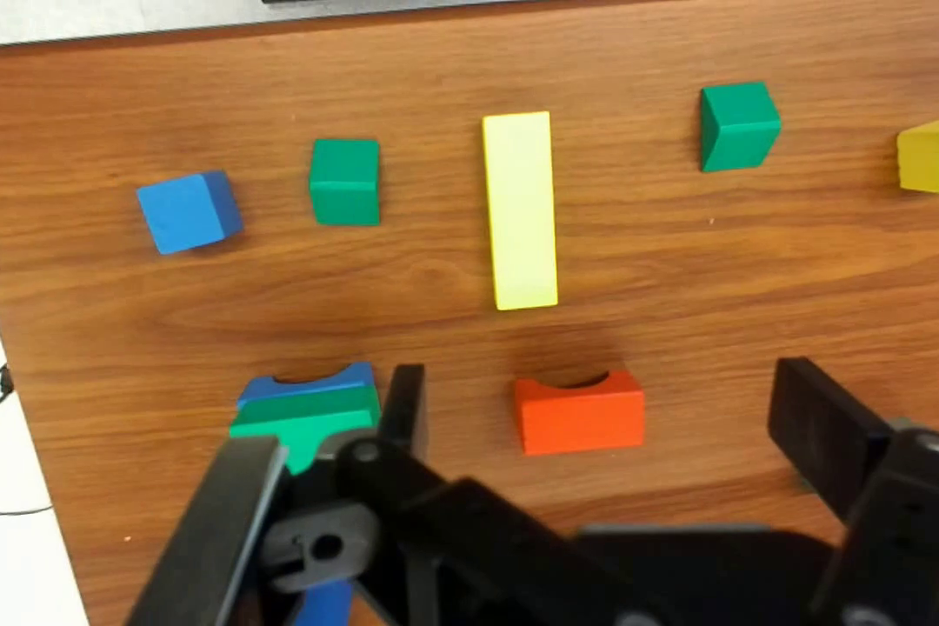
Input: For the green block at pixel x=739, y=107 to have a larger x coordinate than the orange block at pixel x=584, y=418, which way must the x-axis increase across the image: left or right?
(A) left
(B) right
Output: B
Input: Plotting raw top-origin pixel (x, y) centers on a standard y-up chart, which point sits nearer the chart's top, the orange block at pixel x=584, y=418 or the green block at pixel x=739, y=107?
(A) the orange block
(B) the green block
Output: A
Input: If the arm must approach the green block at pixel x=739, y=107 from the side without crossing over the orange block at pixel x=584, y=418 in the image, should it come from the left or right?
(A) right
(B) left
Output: A
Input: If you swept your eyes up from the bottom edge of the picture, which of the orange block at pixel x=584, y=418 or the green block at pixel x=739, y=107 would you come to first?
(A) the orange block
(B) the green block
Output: A
